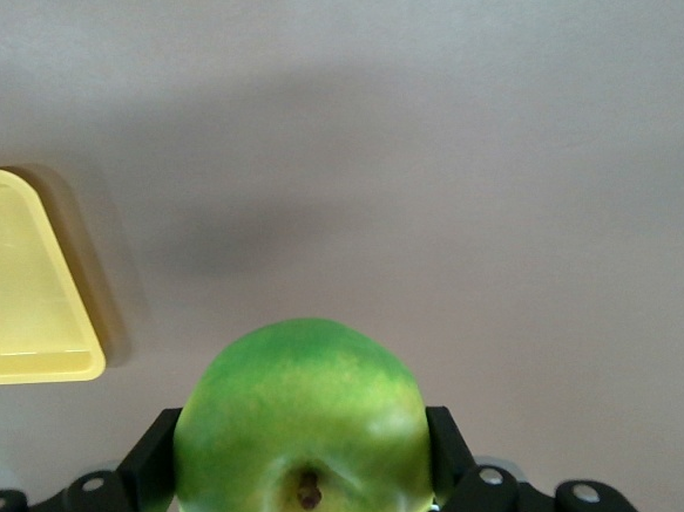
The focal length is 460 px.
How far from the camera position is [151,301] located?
1.699 feet

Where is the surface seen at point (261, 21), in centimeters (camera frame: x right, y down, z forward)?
(-6.9, -20.1, 38.5)

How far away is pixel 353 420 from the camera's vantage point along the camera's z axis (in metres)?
0.121

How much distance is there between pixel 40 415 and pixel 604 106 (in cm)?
76.8

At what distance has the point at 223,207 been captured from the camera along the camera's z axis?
0.462 m

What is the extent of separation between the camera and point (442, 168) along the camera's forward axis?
0.432 meters

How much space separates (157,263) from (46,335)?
189 mm

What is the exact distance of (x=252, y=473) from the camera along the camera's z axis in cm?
11.9

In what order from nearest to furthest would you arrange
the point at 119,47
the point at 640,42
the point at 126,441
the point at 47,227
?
the point at 640,42 → the point at 119,47 → the point at 47,227 → the point at 126,441

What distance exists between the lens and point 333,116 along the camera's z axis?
0.417 meters

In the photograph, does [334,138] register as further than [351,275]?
No

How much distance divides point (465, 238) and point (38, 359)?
533 mm

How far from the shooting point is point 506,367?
0.530m

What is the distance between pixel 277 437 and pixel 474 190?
0.369 meters

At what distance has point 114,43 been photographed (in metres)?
0.399

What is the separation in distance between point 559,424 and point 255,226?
443mm

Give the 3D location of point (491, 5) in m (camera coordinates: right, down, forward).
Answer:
(0.122, -0.206, 0.370)

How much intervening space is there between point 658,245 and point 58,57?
602mm

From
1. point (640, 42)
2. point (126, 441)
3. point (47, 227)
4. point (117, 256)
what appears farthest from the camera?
point (126, 441)

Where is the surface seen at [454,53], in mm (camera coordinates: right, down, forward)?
(96, -174, 388)

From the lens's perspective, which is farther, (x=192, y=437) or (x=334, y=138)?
(x=334, y=138)

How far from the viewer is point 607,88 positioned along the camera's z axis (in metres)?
0.393

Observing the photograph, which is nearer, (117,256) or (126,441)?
(117,256)
